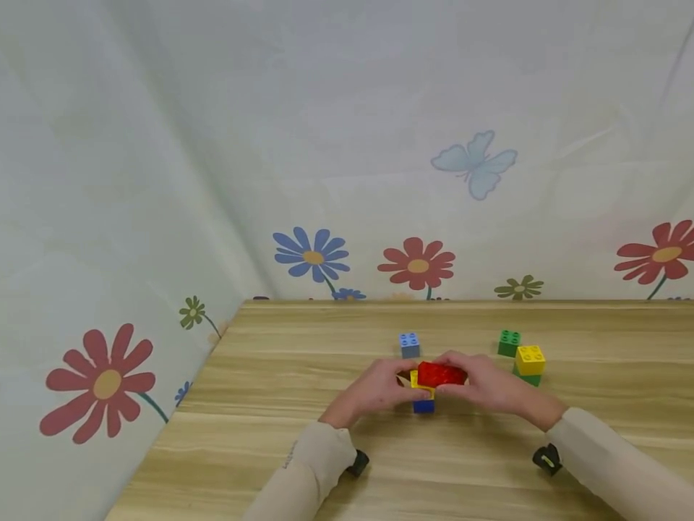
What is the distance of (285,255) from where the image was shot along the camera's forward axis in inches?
28.50

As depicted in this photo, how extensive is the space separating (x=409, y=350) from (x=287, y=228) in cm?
33.3

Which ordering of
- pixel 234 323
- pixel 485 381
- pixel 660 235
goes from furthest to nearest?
1. pixel 234 323
2. pixel 660 235
3. pixel 485 381

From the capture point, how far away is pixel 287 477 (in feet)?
1.348

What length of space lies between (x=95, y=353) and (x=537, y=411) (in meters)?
0.571

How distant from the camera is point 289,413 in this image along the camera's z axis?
57.6 cm

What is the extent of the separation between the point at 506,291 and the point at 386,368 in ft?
1.141

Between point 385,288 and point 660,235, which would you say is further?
point 385,288

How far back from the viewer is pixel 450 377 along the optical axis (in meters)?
0.486

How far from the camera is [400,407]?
547 millimetres

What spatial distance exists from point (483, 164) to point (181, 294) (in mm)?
576

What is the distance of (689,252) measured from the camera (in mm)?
562

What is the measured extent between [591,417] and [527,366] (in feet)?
0.477

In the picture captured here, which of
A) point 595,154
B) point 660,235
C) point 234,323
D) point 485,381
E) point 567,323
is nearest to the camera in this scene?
point 485,381

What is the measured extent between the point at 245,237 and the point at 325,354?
0.967 ft

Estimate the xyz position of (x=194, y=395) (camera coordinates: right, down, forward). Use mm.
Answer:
(-269, 264, 649)

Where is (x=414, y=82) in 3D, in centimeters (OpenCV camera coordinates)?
(8.9, -25.6, 45.8)

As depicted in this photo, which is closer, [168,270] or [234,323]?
[168,270]

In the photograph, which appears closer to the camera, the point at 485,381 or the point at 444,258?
the point at 485,381

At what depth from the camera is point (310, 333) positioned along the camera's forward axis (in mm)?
725

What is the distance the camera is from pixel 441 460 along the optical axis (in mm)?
477

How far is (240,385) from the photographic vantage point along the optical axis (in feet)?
2.127

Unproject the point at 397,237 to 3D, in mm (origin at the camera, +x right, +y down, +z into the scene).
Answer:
(94, -46, 647)
